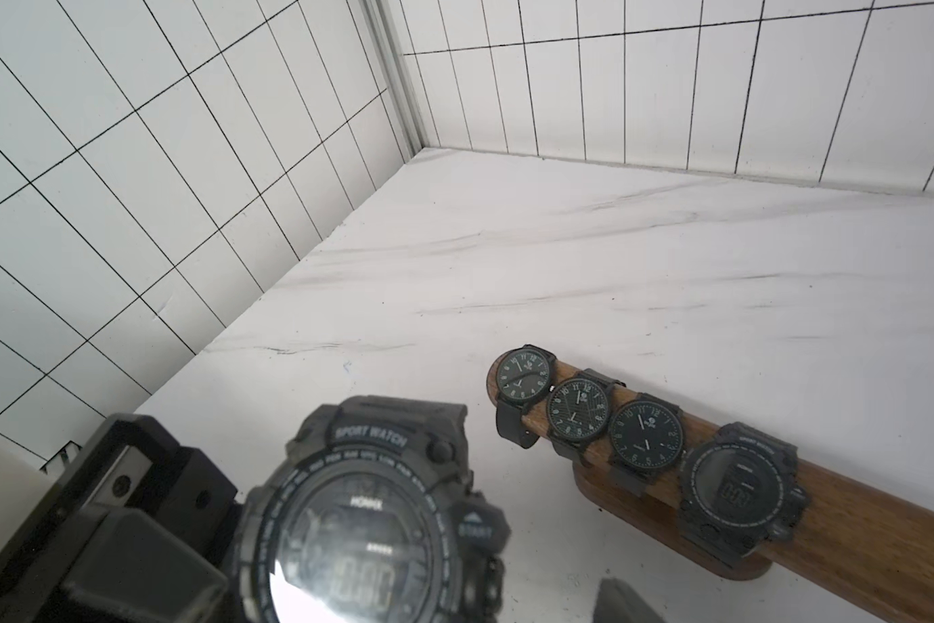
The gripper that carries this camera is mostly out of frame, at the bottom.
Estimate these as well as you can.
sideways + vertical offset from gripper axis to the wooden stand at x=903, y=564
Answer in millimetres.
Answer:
It's 217 mm right and 82 mm down.
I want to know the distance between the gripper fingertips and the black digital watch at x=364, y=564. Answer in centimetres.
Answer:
Around 2.2 cm, I'd say.
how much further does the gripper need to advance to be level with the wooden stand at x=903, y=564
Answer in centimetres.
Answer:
Roughly 8.0 cm.
